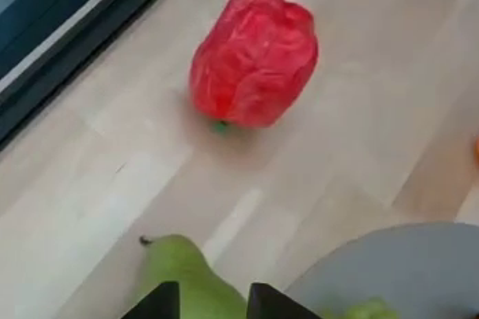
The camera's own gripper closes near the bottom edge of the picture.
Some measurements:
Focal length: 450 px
The green pear seen at (x=196, y=303) lies ahead of the gripper tips, along the gripper axis, by 4 inches.
